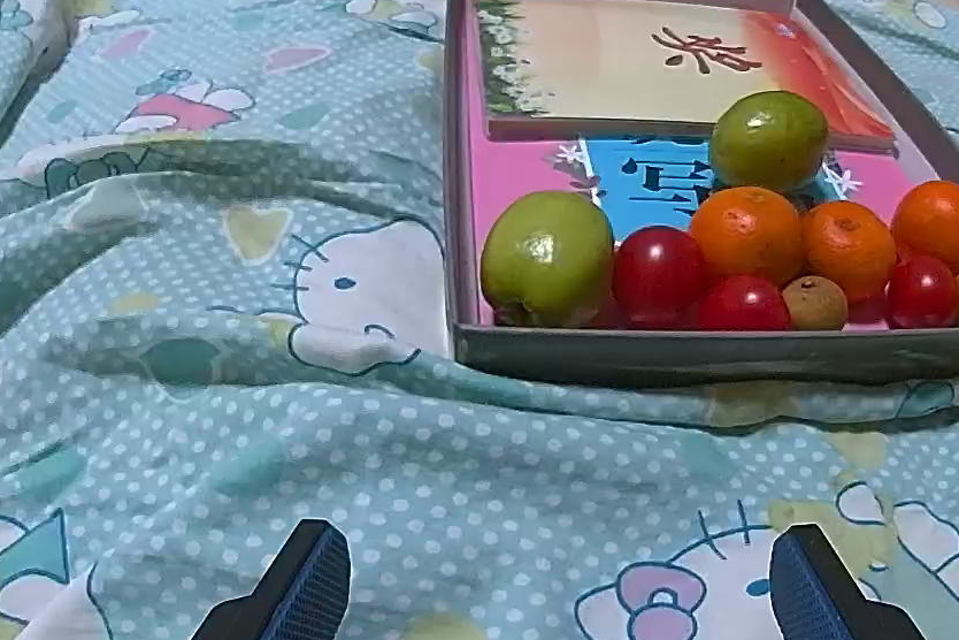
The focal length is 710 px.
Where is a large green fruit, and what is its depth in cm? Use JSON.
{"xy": [545, 268], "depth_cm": 19.4}
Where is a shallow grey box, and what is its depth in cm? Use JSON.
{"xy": [577, 356], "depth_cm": 19.2}
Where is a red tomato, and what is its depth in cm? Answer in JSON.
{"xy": [922, 289], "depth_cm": 22.8}
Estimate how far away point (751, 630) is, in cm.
17.4
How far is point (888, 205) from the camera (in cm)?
29.7
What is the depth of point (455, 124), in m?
0.260
